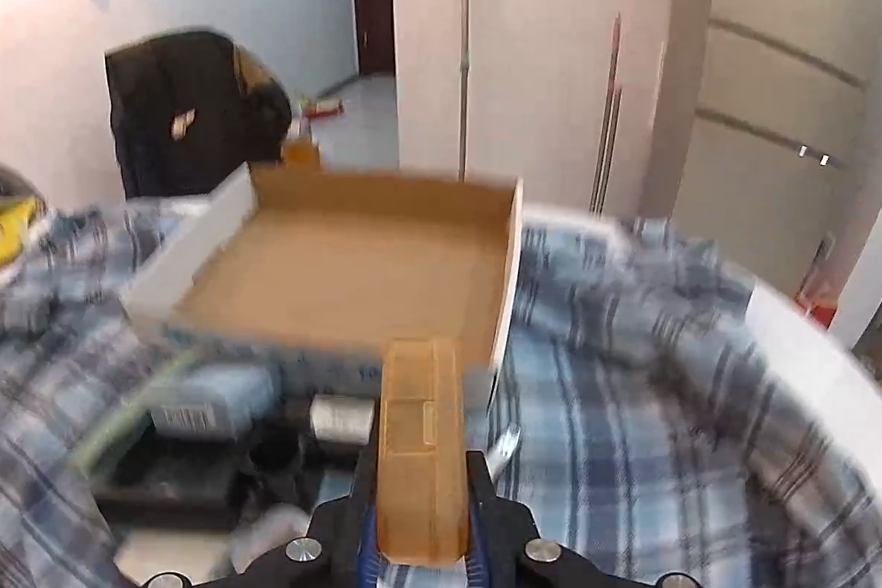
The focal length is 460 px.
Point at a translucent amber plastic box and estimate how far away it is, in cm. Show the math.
Location: (421, 444)
Edge pixels: (378, 453), (465, 451)
Size in pixels = sqrt((465 - 378)^2 + (453 - 451)^2) = 87 px
Physical size ≈ 2.0 cm
Distance = focal length * physical size / size in pixels = 460 * 2.0 / 87 = 10.6 cm
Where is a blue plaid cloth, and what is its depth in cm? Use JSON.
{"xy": [676, 444], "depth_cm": 21.9}
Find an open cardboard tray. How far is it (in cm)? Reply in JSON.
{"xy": [357, 266], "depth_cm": 32.9}
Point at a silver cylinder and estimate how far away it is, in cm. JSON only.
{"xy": [339, 418], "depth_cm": 22.2}
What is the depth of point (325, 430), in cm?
21.7
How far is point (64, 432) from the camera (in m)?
0.230
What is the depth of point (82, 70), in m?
1.271
